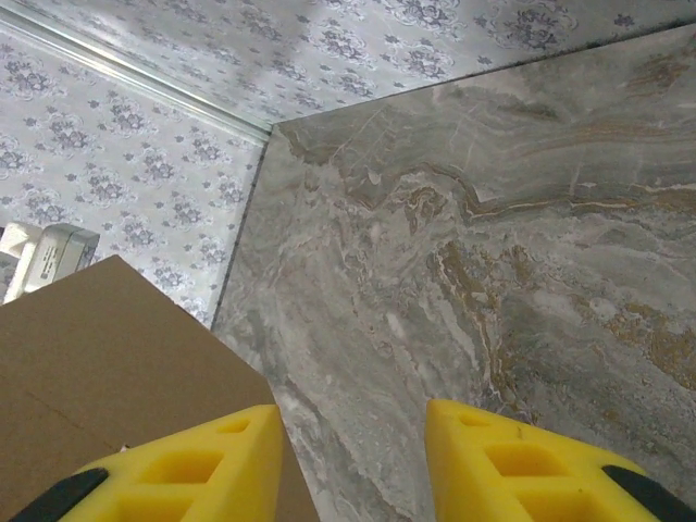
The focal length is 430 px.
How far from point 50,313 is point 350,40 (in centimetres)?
36.2

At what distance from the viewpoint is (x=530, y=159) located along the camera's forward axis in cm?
33.9

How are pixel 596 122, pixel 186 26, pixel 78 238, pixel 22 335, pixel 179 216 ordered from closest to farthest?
1. pixel 22 335
2. pixel 78 238
3. pixel 596 122
4. pixel 186 26
5. pixel 179 216

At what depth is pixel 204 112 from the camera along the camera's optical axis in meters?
0.721

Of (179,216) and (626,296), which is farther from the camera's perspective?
(179,216)

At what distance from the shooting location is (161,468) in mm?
69

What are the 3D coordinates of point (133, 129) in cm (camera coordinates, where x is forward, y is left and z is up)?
(67.2, 34.5, 21.0)

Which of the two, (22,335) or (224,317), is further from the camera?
(224,317)

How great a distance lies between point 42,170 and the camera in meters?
0.613

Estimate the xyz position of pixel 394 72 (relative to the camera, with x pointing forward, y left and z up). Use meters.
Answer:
(0.453, -0.048, 0.203)

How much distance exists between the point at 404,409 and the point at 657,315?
213 mm

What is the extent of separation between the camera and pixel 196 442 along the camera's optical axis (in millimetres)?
73

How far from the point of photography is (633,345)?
10.00 inches

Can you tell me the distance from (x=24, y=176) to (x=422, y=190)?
22.36 inches

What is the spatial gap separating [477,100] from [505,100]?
3.2 centimetres

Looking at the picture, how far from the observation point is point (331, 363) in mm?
477

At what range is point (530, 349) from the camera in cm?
30.3

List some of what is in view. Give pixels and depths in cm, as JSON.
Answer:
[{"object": "grey marbled table", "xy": [434, 250], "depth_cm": 39.7}]
